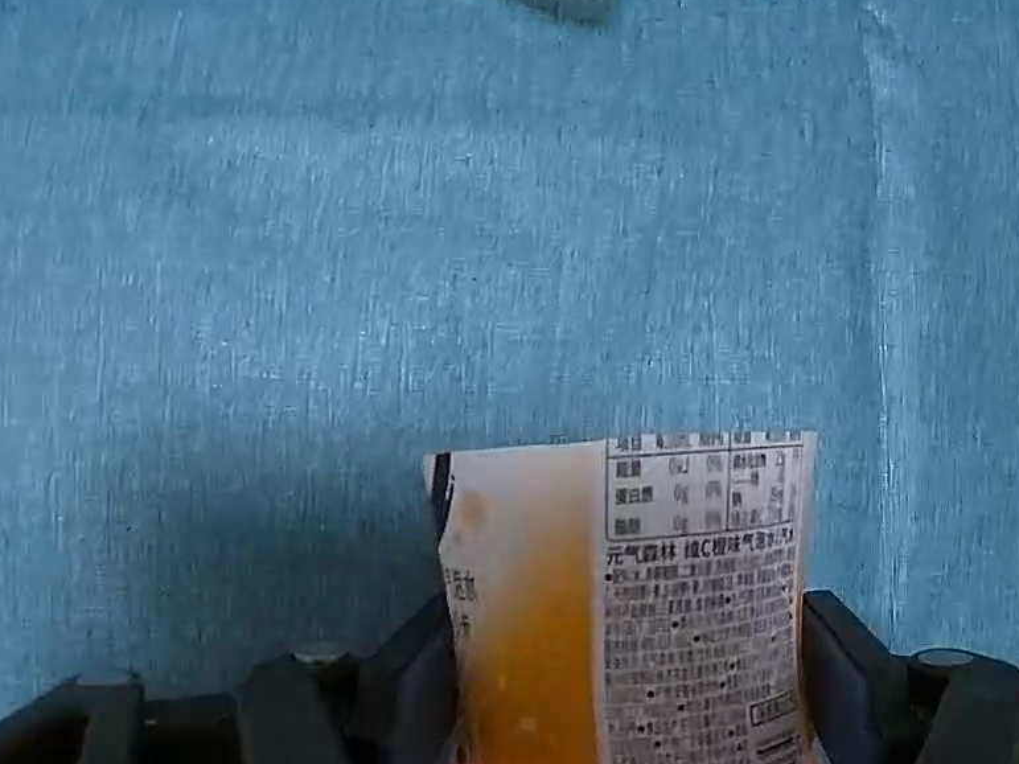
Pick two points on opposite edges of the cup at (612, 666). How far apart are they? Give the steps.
Actual span ≈ 4.4 cm
Edge pixels: (458, 671), (799, 661)
Apparent span = √((799 - 458)² + (671 - 661)²) = 341 px
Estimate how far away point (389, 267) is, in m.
0.17
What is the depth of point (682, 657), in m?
0.12
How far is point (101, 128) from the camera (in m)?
0.15
